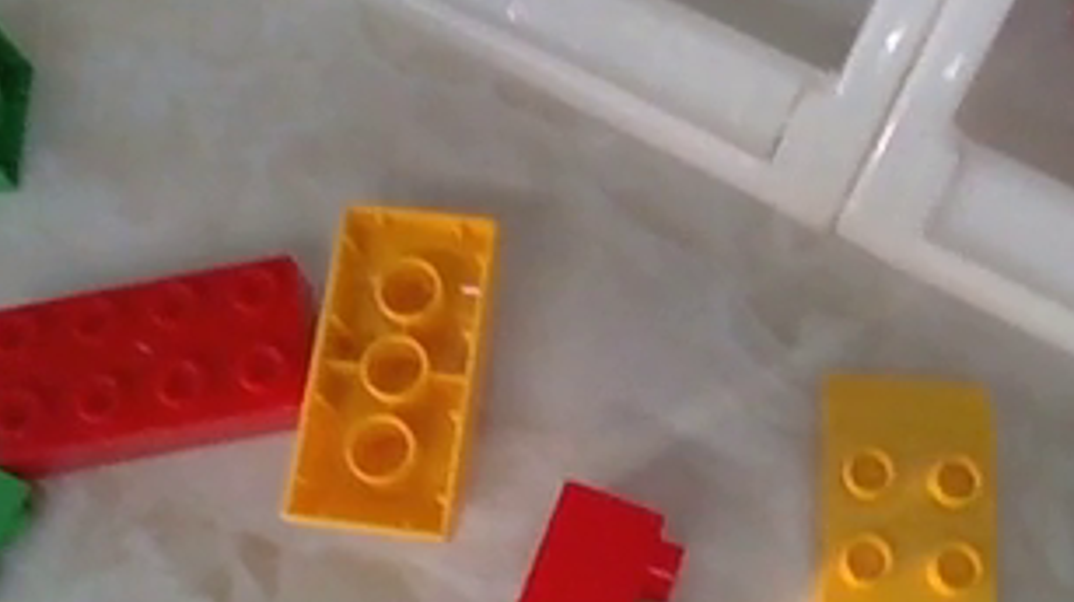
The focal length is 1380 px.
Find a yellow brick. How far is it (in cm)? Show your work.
Pixel: (904, 502)
Edge pixels: (818, 539), (997, 546)
Size in pixels = √((997 - 818)² + (546 - 539)²) = 179 px
Real size ≈ 3.3 cm
Depth = focal length × real size / size in pixels = 1380 × 3.3 / 179 = 25.4 cm
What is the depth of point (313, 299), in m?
0.295
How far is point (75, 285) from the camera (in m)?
0.299
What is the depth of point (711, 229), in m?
0.297
